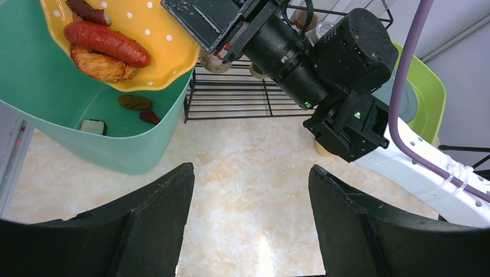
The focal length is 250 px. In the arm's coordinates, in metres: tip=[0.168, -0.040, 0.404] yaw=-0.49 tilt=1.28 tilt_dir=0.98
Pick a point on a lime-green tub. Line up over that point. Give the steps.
Lime-green tub: at (56, 97)
Going straight down, the gripper lands at: (186, 219)
Gap right in the picture ~ -0.241 m
Gap up in the picture ~ 0.183 m
Picture right, in the arm's axes = (cos(yaw), sin(yaw)) = (cos(-0.49), sin(-0.49)) = (0.882, -0.471)
Picture up, in the arm's axes = (-sin(yaw), cos(yaw)) = (0.471, 0.882)
Move = gap right * picture right + gap up * picture up = -0.241 * (0.882, -0.471) + 0.183 * (0.471, 0.882) = (-0.126, 0.275) m
Target = tip + move = (0.168, -0.040) + (-0.126, 0.275) = (0.042, 0.235) m
Length of the move = sqrt((-0.126)**2 + 0.275**2) = 0.302 m
Lined up before moving (within 0.02 m)? 0.302 >= 0.02, so no
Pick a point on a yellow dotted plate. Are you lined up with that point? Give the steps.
Yellow dotted plate: at (143, 21)
Going straight down, the gripper lands at: (186, 219)
Gap right in the picture ~ -0.093 m
Gap up in the picture ~ 0.189 m
Picture right, in the arm's axes = (cos(yaw), sin(yaw)) = (cos(-0.49), sin(-0.49)) = (0.882, -0.471)
Picture up, in the arm's axes = (-sin(yaw), cos(yaw)) = (0.471, 0.882)
Move = gap right * picture right + gap up * picture up = -0.093 * (0.882, -0.471) + 0.189 * (0.471, 0.882) = (0.007, 0.211) m
Target = tip + move = (0.168, -0.040) + (0.007, 0.211) = (0.175, 0.171) m
Length of the move = sqrt(0.007**2 + 0.211**2) = 0.211 m
Lined up (within 0.02 m)? 0.211 >= 0.02, so no
